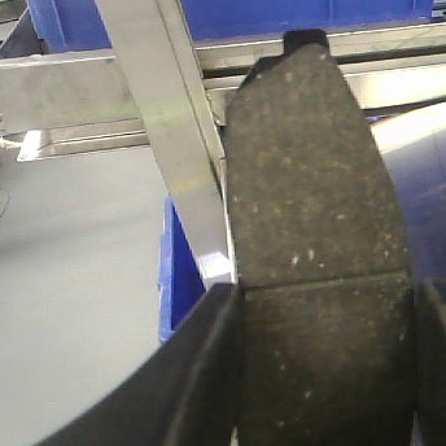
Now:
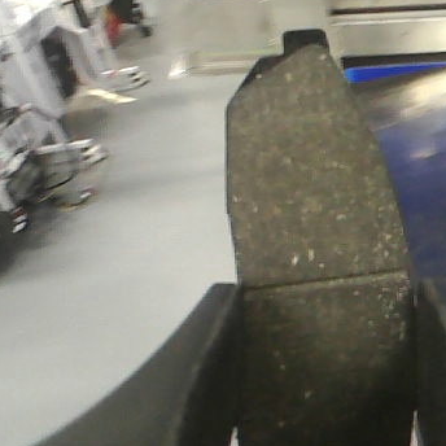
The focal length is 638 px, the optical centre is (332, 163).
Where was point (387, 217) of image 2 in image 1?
moved
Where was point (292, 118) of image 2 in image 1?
moved
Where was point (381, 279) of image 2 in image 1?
moved
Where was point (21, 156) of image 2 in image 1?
out of view
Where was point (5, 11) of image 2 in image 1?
out of view
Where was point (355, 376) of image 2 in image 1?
moved
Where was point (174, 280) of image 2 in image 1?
[76, 351]
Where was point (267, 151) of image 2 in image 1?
moved
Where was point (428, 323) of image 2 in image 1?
on the gripper
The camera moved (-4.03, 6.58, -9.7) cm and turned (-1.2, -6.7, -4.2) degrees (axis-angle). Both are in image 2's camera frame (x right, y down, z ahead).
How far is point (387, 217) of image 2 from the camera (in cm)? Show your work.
In image 1: it moved, so can't triangulate
Estimated depth ≈ 11.9 cm
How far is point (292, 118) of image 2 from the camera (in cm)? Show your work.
In image 1: it moved, so can't triangulate
Estimated depth ≈ 12.8 cm
